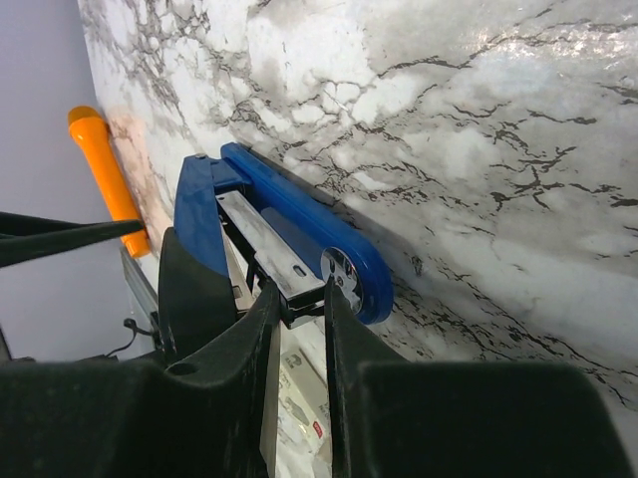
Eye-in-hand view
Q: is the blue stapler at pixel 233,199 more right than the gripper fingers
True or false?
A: False
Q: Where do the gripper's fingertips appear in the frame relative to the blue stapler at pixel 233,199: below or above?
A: Below
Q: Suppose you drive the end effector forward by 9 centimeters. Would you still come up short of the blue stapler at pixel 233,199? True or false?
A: False
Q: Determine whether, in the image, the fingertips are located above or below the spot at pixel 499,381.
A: Above
